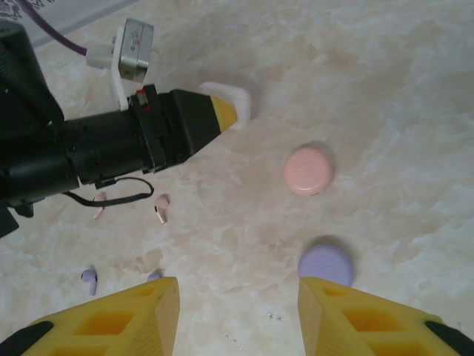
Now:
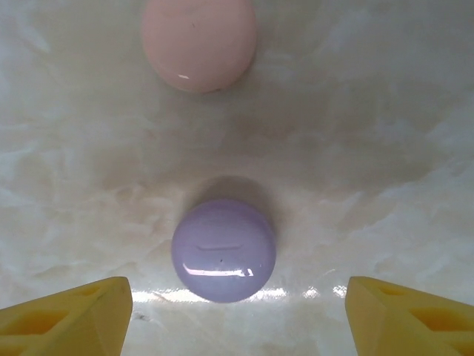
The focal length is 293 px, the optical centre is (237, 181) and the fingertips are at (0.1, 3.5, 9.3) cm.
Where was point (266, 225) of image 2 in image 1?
[348, 260]
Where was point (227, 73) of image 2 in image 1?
[320, 185]
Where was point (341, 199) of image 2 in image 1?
[388, 245]
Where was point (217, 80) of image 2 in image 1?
[316, 189]
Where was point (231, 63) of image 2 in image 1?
[321, 182]
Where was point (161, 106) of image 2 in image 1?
[290, 203]
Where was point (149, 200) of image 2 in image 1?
[284, 249]
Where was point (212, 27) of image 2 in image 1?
[312, 169]
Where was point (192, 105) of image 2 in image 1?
[305, 202]
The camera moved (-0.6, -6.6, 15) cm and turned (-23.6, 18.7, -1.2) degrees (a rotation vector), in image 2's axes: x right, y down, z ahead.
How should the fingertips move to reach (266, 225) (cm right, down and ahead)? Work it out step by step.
Same point in image 1: (348, 260)
Lens distortion: small
Without the rotation = (348, 260) rotated by (23.6, -18.7, 1.2) degrees = (245, 136)
Parallax in y = 136 − 225 = -89 px
Pixels from centre = 136 − 181 = -45 px
Depth = (focal length × move down − pixels from centre × move ahead) / parallax = (293 × (-6.6) − (-45) × 15) / (-89) = (-1933.8 − (-675)) / (-89) = -1258.8 / (-89) = 14.1 cm
Right of the camera = (x − centre x) × depth / focal length = (266 − 237) × 14.1 / 293 = 1.4 cm
Down from the camera = (y − centre y) × depth / focal length = (225 − 181) × 14.1 / 293 = 2.1 cm
From the fingertips = (right, down, depth) − fingertips = (1.4, 2.1, 14.1) − (0.1, 3.5, 9.3) = (1.3, -1.4, 4.8) cm
Between the fingers? no
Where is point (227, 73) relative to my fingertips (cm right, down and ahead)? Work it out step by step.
Same point in image 1: (320, 185)
Lens distortion: small, but the point shifts too little to triangulate reliably
Depth by eye ≈ 12.1 cm
Right of the camera = (x − centre x) × depth / focal length = (227 − 237) × 12.1 / 293 = -0.4 cm
Down from the camera = (y − centre y) × depth / focal length = (73 − 181) × 12.1 / 293 = -4.5 cm
From the fingertips = (right, down, depth) − fingertips = (-0.4, -4.5, 12.1) − (0.1, 3.5, 9.3) = (-0.5, -8.0, 2.8) cm
Between the fingers? no
